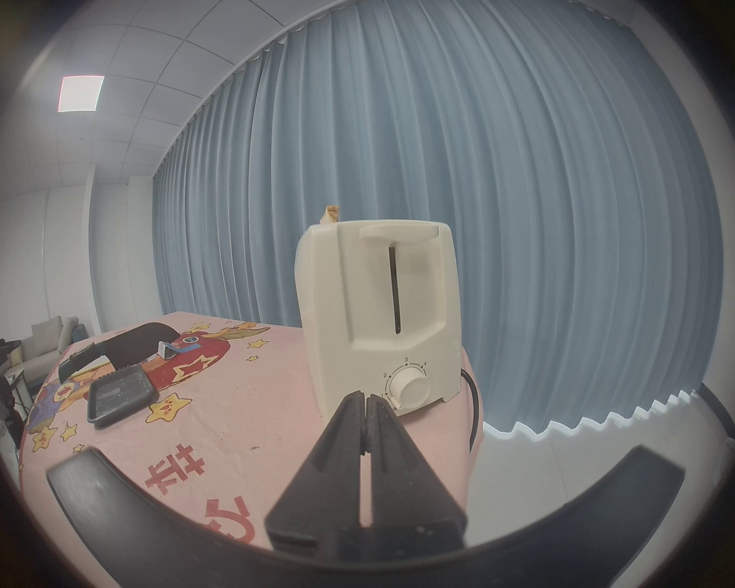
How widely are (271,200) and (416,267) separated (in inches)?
47.48

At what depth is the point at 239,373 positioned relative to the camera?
9.30 inches

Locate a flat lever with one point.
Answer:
[399,230]

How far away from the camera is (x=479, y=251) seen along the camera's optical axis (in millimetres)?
680

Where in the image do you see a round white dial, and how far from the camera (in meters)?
(409,386), 0.132 meters

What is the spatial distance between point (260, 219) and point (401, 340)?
3.980 feet

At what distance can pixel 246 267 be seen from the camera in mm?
1142

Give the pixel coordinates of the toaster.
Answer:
[379,314]

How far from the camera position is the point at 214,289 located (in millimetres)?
1433

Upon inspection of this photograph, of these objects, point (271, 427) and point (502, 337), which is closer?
point (271, 427)

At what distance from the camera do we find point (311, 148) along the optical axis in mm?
850

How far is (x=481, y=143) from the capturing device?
1.921 feet

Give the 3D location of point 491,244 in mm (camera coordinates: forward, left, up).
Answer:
(657, -461, 187)

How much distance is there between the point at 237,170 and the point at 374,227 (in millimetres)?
1535

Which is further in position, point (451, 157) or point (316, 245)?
point (451, 157)

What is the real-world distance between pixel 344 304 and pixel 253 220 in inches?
47.99

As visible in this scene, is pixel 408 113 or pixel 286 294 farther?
pixel 286 294

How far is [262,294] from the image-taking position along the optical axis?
111.8 cm

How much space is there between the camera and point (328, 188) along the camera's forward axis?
2.797 ft

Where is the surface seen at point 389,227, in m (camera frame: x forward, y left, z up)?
(0.112, -0.013, 0.039)
